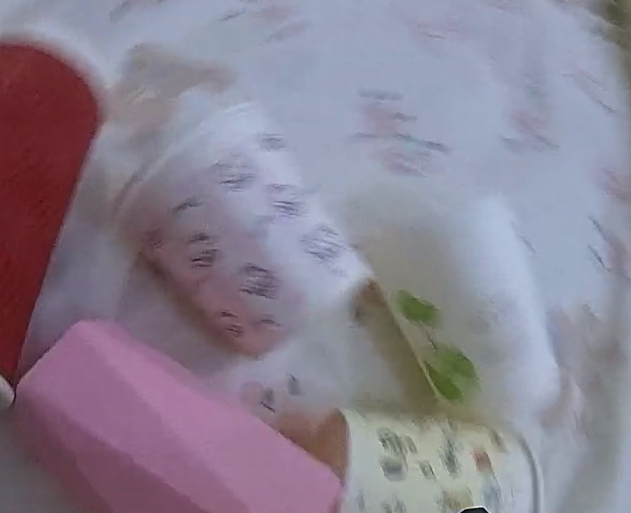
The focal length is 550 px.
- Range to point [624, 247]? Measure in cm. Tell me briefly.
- The camera is separated from point [624, 247] by 30.6 cm.
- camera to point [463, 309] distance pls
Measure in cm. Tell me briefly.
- The camera is separated from point [463, 309] by 19.4 cm.
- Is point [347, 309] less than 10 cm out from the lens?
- no
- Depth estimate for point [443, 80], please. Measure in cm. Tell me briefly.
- Looking through the camera, point [443, 80] is about 30.4 cm away.
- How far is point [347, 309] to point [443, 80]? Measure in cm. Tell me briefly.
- The distance of point [347, 309] from point [443, 80] is about 16.1 cm.
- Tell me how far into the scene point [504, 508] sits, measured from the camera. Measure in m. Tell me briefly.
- Point [504, 508] lies at roughly 0.155 m from the camera.
